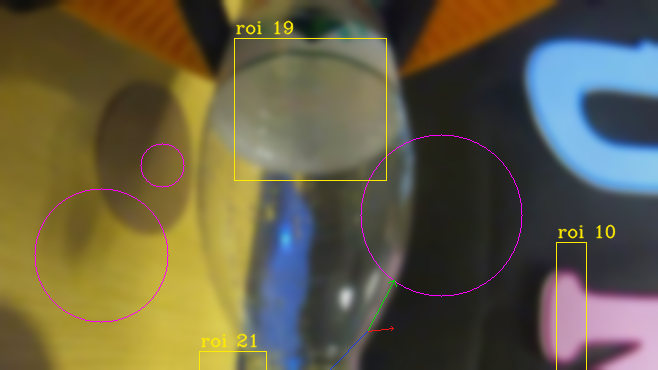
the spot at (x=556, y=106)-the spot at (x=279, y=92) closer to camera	the spot at (x=279, y=92)
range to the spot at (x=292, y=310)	8.6 centimetres
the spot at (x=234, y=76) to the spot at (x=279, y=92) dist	1.8 centimetres
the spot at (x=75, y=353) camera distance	13.1 centimetres
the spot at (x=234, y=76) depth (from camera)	10.9 centimetres
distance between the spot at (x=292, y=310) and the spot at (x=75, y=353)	11.8 centimetres
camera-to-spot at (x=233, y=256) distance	9.3 centimetres
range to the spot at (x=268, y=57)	10.7 centimetres
